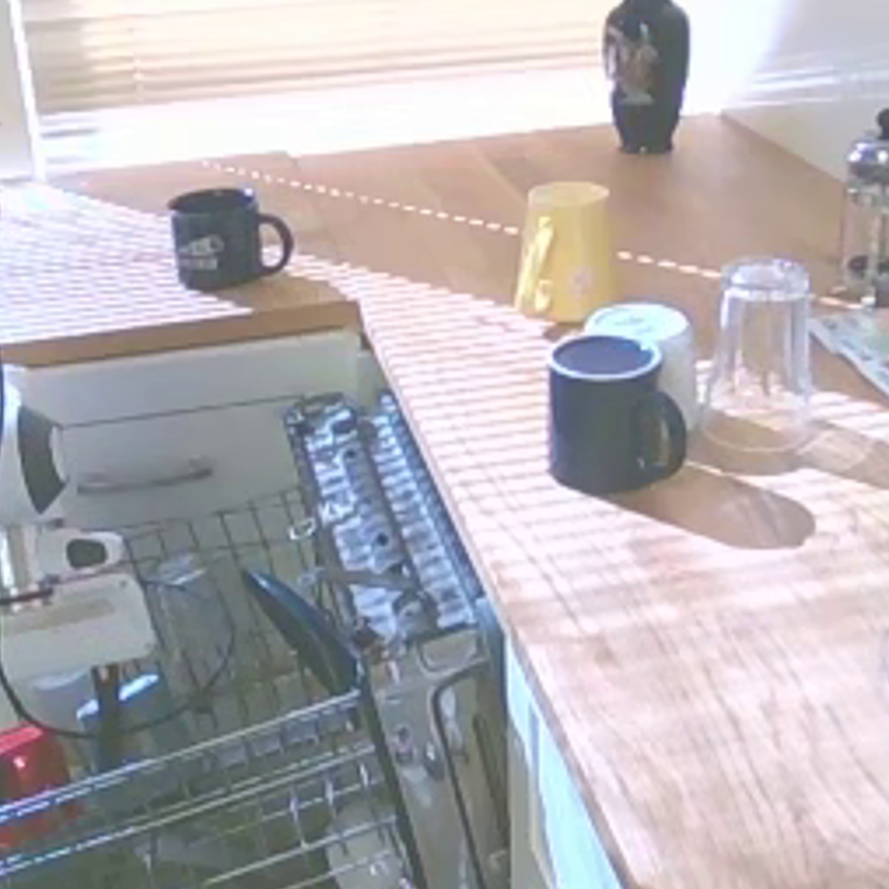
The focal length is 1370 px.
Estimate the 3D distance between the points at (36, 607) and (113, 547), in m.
0.079
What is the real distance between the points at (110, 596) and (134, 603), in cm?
2.1
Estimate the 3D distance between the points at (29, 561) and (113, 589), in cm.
7.3
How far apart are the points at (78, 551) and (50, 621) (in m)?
0.063
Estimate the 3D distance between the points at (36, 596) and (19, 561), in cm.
3.6
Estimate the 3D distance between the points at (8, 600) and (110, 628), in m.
0.084
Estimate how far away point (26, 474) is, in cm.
101.3
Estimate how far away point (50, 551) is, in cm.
110.3
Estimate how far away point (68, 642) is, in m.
1.118
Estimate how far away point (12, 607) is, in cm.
111.3
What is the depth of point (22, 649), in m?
1.111
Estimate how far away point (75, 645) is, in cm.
111.8
